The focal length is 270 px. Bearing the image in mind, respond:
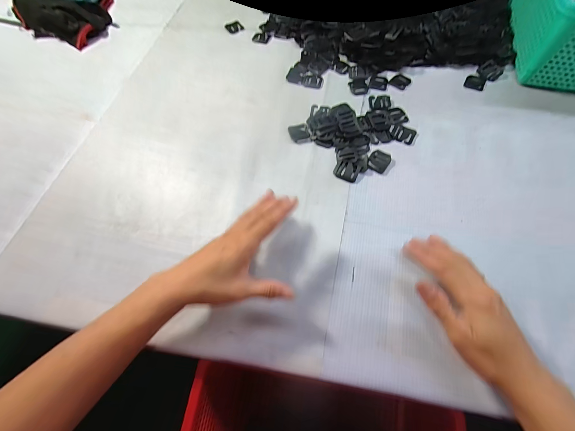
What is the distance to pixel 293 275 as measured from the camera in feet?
1.06

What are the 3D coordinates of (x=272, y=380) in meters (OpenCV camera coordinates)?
(-0.022, 0.251, 0.403)

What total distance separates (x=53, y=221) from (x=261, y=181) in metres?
0.30

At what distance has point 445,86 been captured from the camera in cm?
45.7

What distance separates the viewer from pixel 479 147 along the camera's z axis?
397mm

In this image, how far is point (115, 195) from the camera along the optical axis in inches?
15.20

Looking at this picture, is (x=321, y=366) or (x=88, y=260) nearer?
(x=321, y=366)

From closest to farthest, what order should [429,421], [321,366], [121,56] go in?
[321,366], [429,421], [121,56]

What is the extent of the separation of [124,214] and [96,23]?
50.7 centimetres

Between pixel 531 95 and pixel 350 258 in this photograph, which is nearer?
pixel 350 258

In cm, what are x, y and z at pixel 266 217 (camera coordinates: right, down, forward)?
(-2.3, 0.2, 28.9)

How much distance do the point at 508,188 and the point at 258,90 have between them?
41.8cm

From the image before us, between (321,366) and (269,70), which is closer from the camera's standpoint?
(321,366)

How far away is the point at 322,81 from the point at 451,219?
12.53 inches

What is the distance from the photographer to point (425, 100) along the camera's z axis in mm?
446

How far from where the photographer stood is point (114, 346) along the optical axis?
22.4 centimetres

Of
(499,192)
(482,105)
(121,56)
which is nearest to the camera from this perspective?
(499,192)

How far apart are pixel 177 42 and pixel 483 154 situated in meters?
0.61

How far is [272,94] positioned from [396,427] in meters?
0.55

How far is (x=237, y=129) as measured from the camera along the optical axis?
43.4cm

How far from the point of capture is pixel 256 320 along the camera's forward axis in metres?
0.30

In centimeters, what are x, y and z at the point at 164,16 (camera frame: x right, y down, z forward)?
(-27.7, -44.6, 59.7)

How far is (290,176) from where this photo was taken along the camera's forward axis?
15.37 inches
